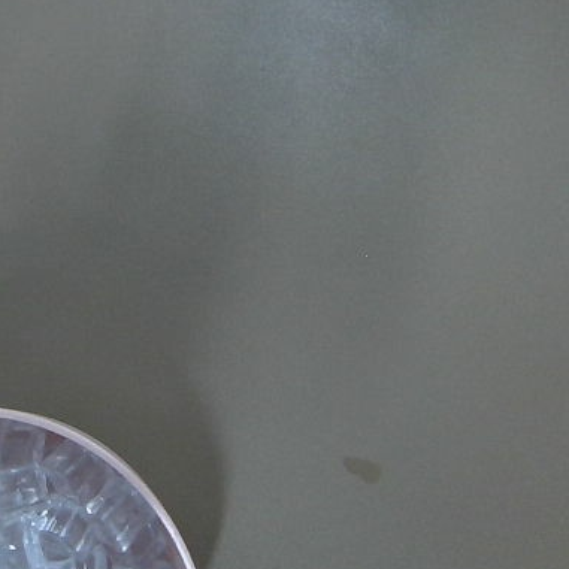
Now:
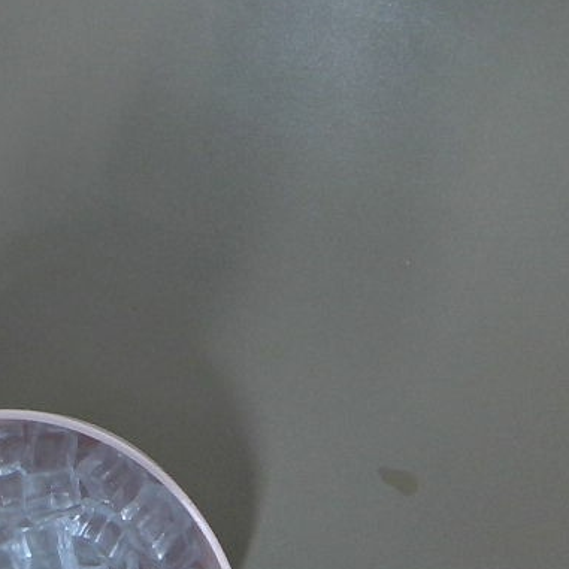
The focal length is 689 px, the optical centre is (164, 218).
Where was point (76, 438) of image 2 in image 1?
[43, 435]
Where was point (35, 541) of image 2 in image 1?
[2, 536]
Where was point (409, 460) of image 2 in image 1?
[372, 449]
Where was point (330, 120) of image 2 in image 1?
[288, 119]
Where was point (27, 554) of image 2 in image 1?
out of view
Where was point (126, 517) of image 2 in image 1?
[91, 511]
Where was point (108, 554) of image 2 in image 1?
[75, 548]
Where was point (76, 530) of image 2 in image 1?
[44, 525]
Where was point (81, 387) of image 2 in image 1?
[50, 386]
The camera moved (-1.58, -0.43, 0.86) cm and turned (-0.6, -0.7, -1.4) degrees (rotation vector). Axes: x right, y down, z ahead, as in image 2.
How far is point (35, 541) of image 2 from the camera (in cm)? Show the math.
Match in image 1: (2, 536)
Lens distortion: small
Without the rotation = (2, 536) rotated by (0.6, 0.7, 1.4) degrees = (4, 522)
Shift in x = 4 − 35 = -31 px
Pixels from centre = 4 − 164 = -160 px
Depth = (focal length × move right − pixels from centre × move ahead) ÷ shift = (689 × (-1.58) − (-160) × 0.86) ÷ (-31) = (-1088.62 − (-137.6)) ÷ (-31) = -951.02 ÷ (-31) = 30.7 cm
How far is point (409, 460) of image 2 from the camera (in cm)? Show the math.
Match in image 1: (372, 449)
Lens distortion: small
Without the rotation = (372, 449) rotated by (0.6, 0.7, 1.4) degrees = (375, 447)
Shift in x = 375 − 409 = -34 px
Pixels from centre = 375 − 164 = 211 px
Depth = (focal length × move right − pixels from centre × move ahead) ÷ shift = (689 × (-1.58) − 211 × 0.86) ÷ (-34) = (-1088.62 − 181.46) ÷ (-34) = -1270.08 ÷ (-34) = 37.4 cm
